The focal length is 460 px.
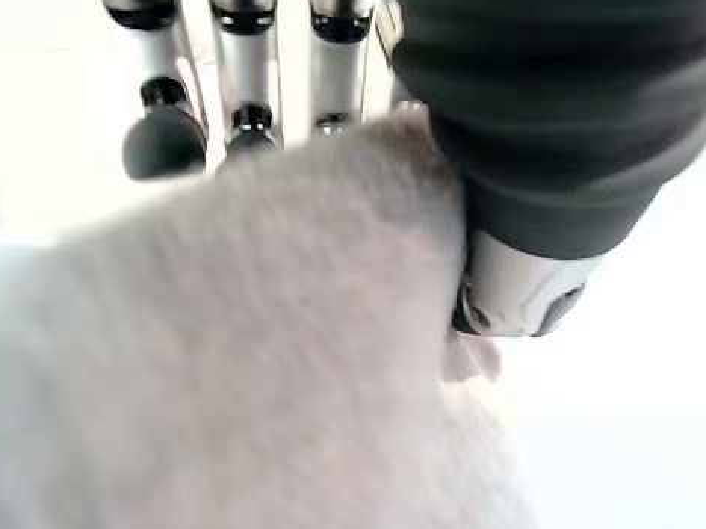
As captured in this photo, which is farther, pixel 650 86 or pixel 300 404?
pixel 300 404

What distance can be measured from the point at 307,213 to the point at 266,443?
38mm

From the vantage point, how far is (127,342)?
6.9cm

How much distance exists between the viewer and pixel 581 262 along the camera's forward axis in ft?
0.26

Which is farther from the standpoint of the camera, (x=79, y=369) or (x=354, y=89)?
(x=354, y=89)

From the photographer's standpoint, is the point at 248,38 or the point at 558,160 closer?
the point at 558,160

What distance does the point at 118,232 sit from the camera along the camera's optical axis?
2.99 inches

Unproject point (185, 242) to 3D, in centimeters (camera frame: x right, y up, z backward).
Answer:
(-2.8, 0.4, -7.6)

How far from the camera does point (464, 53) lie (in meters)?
0.06

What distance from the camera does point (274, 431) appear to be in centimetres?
7.5

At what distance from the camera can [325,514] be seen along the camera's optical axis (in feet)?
0.25

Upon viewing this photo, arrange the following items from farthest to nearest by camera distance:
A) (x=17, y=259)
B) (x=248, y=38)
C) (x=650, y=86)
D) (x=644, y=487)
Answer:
1. (x=644, y=487)
2. (x=248, y=38)
3. (x=17, y=259)
4. (x=650, y=86)

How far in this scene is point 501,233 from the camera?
0.08 m

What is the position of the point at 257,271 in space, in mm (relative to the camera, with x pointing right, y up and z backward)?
(-16, -1, -77)

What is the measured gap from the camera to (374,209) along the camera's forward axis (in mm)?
83

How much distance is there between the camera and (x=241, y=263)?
0.08 meters

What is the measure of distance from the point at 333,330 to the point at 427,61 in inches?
1.81

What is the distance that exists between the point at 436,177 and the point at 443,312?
0.083 feet

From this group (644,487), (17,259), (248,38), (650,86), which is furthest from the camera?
(644,487)

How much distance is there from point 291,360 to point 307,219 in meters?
0.02

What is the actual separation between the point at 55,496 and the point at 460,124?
0.246 feet

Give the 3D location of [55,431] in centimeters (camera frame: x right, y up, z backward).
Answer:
(-4.2, -2.4, -6.4)
